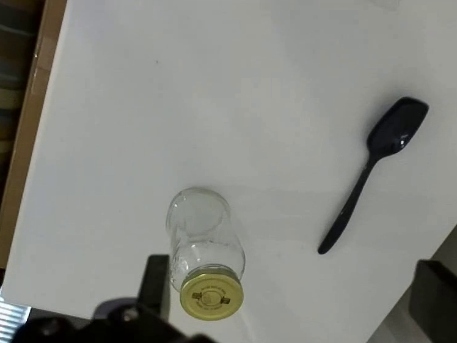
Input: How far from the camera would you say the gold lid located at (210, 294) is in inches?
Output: ~17.8 inches
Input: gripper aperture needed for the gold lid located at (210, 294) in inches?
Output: ~2.5 inches
